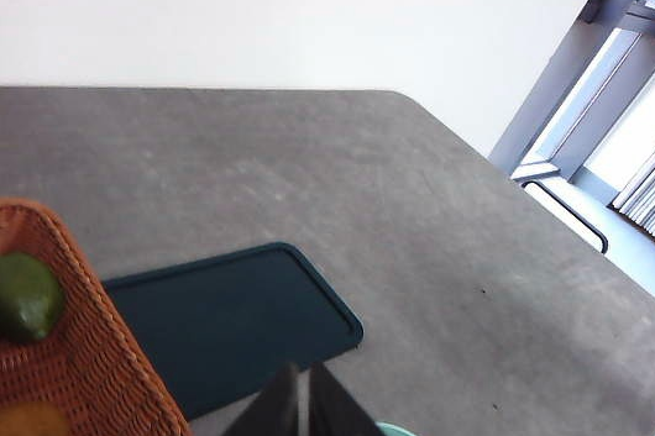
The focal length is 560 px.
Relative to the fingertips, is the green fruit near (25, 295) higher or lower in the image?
In the image, the green fruit near (25, 295) appears higher than the fingertips.
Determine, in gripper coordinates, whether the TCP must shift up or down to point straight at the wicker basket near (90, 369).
Shift down.
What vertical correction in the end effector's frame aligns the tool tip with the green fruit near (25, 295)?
Move the gripper 0.116m down.
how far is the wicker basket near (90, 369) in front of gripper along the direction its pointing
That'd be 0.271m.
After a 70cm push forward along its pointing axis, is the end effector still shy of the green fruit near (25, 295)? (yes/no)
No.
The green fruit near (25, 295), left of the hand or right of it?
Easy: left.
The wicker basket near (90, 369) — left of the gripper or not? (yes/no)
Yes.
